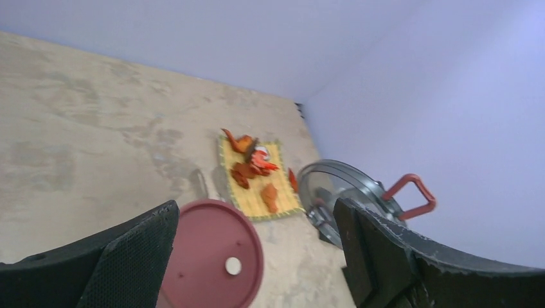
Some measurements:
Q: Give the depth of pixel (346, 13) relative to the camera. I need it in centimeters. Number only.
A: 72.1
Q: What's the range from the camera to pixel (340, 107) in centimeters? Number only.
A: 98.2
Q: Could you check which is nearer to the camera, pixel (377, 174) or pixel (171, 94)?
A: pixel (171, 94)
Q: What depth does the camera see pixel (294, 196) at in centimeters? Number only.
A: 74.2
